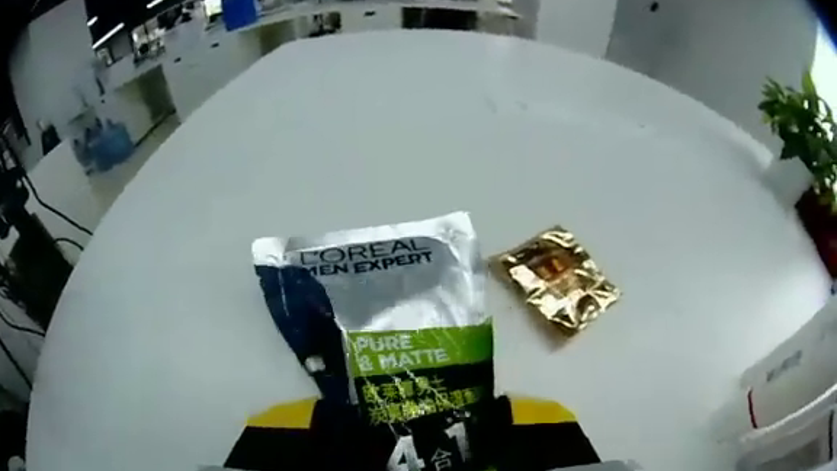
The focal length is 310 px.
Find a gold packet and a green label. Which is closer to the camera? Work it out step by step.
Gold packet: pixel (551, 268), depth ≈ 16.1 cm
Green label: pixel (427, 348), depth ≈ 11.2 cm
Compare the depths: 11.2 < 16.1
Closer: green label
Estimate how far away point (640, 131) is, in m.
0.294
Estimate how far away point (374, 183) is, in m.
0.210
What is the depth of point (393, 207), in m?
0.195
